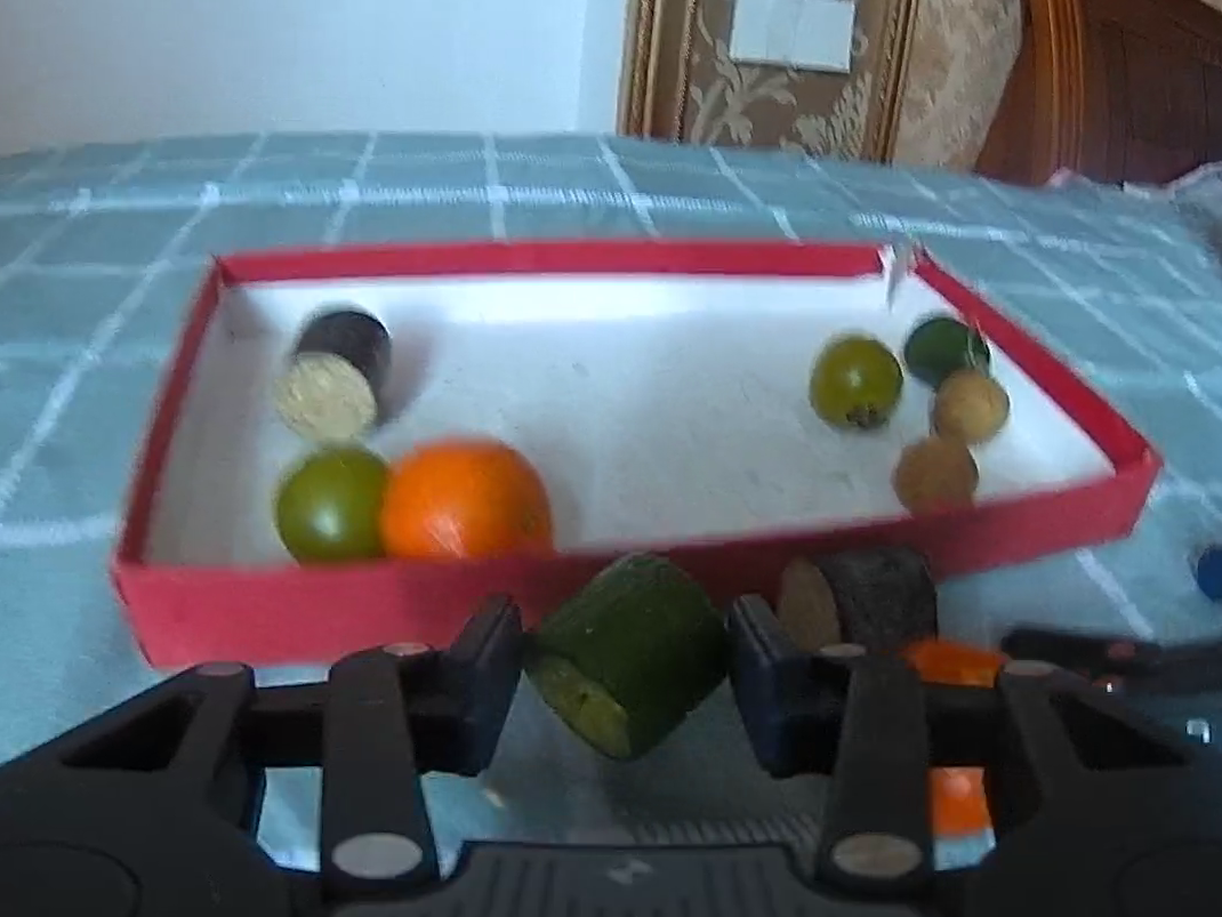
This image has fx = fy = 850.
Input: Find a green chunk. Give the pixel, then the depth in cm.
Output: <632, 666>, 13.3 centimeters
